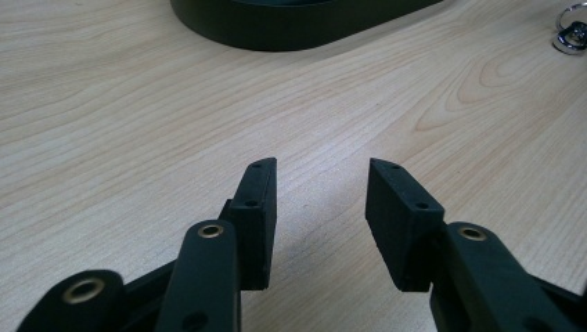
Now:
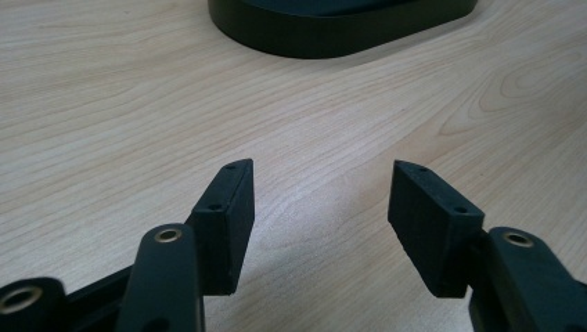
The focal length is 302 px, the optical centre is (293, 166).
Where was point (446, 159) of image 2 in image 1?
[422, 157]
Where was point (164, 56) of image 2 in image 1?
[119, 53]
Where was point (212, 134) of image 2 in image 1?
[170, 140]
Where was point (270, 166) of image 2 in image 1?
[232, 173]
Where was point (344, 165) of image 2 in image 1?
[312, 168]
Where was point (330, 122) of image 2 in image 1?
[299, 121]
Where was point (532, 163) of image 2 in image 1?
[511, 158]
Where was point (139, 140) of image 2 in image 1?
[88, 150]
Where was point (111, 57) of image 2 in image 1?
[59, 56]
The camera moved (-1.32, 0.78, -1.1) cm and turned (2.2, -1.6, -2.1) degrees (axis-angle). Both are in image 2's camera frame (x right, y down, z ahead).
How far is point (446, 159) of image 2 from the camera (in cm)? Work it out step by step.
Same point in image 1: (422, 157)
Lens distortion: small
Without the rotation = (422, 157) rotated by (-2.2, 1.6, 2.1) degrees = (432, 174)
Parallax in y = 174 - 159 = 15 px
Pixels from centre = 174 - 166 = 8 px
Depth = (focal length · move down - pixels from centre · move ahead) / parallax = (302 · 0.78 - 8 · (-1.1)) / 15 = (235.56 - (-8.8)) / 15 = 244.36 / 15 = 16.3 cm
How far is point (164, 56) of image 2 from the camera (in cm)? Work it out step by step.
Same point in image 1: (119, 53)
Lens distortion: small
Without the rotation = (119, 53) rotated by (-2.2, 1.6, 2.1) degrees = (136, 62)
Parallax in x = 136 - 164 = -28 px
Pixels from centre = 136 - 293 = -157 px
Depth = (focal length · move right - pixels from centre · move ahead) / parallax = (302 · (-1.32) - (-157) · (-1.1)) / (-28) = (-398.64 - 172.7) / (-28) = -571.34 / (-28) = 20.4 cm
